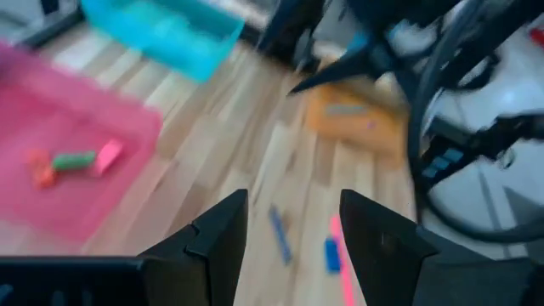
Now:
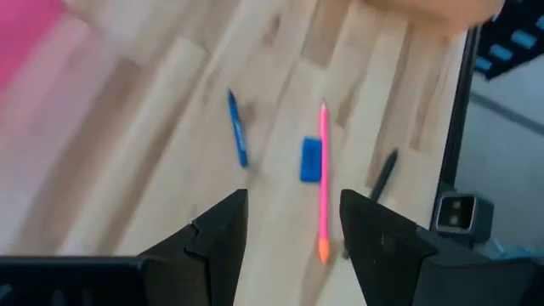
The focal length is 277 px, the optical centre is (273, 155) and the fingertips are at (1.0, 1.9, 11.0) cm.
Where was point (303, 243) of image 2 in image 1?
out of view
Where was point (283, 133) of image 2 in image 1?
[310, 235]
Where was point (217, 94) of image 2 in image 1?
[261, 210]
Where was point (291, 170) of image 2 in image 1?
[320, 264]
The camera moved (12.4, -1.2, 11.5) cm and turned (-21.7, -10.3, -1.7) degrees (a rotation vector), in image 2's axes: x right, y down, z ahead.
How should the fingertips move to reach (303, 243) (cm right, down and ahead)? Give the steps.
In image 1: out of view, so can't triangulate
Estimated depth ~ 29.7 cm
Right of the camera = (x - centre x) * depth / focal length = (303 - 273) * 29.7 / 277 = 3.2 cm
Down from the camera = (y - centre y) * depth / focal length = (243 - 155) * 29.7 / 277 = 9.4 cm
Offset = (right, down, depth) - fingertips = (3.2, 9.4, 29.7) - (1.0, 1.9, 11.0) = (2.2, 7.5, 18.7) cm
Would the fingertips close on that exact spot? no
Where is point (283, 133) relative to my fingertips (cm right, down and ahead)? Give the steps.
In image 1: (310, 235)
Lens distortion: small
With the camera's turn undone = (310, 235) rotated by (21.7, 10.3, 1.7) degrees = (360, 130)
Disparity in x = 360 - 283 = 77 px
Pixels from centre = 360 - 273 = 87 px
Depth = (focal length * move right - pixels from centre * move ahead) / disparity = (277 * 12.4 - 87 * 11.5) / 77 = (3434.8 - 1000.5) / 77 = 2434.3 / 77 = 31.6 cm
Right of the camera = (x - centre x) * depth / focal length = (283 - 273) * 31.6 / 277 = 1.1 cm
Down from the camera = (y - centre y) * depth / focal length = (133 - 155) * 31.6 / 277 = -2.5 cm
Offset = (right, down, depth) - fingertips = (1.1, -2.5, 31.6) - (1.0, 1.9, 11.0) = (0.1, -4.4, 20.6) cm
Would the fingertips close on that exact spot? no
